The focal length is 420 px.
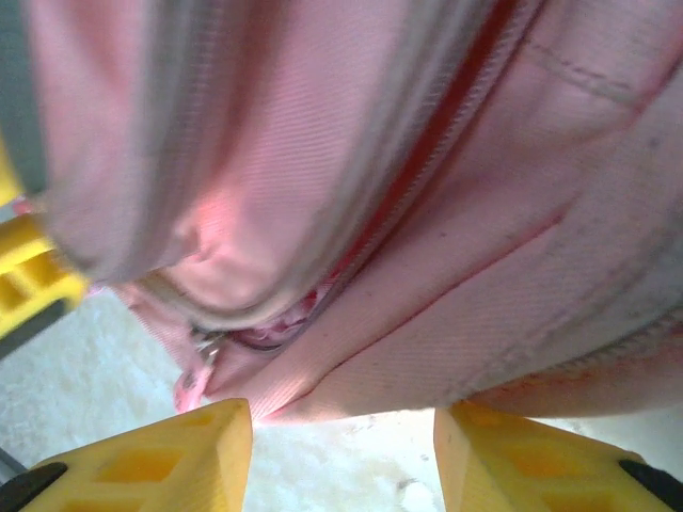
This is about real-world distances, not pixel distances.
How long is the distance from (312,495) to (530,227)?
0.493 feet

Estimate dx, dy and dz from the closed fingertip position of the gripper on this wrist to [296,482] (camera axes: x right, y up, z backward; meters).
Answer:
(-0.020, -0.059, -0.084)

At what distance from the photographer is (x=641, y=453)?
10.3 centimetres

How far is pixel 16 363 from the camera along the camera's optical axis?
0.402 metres

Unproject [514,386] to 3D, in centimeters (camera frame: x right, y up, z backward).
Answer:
(3.4, -2.5, -8.2)

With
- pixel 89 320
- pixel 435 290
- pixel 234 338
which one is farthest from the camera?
pixel 89 320

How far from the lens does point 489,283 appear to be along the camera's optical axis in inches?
2.90

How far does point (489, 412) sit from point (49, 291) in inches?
5.03

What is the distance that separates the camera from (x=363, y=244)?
9.3 cm

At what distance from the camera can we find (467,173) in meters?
0.081

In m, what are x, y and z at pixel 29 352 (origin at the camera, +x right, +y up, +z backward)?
(-0.285, -0.084, -0.379)

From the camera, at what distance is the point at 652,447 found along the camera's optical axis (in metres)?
0.101

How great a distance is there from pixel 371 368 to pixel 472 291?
0.088ft

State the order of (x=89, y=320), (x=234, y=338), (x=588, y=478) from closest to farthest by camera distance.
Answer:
(x=588, y=478), (x=234, y=338), (x=89, y=320)

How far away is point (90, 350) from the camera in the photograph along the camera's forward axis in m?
0.297

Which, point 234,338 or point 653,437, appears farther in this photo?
point 234,338

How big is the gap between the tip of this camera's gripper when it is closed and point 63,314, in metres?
0.100

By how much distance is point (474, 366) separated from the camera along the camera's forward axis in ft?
0.240

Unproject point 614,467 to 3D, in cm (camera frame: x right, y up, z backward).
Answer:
(4.1, -3.1, -6.2)

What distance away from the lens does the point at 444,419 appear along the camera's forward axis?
0.284 ft

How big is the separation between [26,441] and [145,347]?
268 mm

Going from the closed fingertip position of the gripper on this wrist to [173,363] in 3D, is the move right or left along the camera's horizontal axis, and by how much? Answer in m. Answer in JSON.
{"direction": "left", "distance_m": 0.093}

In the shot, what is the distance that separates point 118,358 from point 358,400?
0.235 m

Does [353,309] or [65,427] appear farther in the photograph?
[65,427]

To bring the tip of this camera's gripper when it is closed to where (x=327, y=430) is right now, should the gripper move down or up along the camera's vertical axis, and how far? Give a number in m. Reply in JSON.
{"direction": "down", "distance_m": 0.031}

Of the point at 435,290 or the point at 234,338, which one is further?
the point at 234,338

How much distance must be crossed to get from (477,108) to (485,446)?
0.194ft
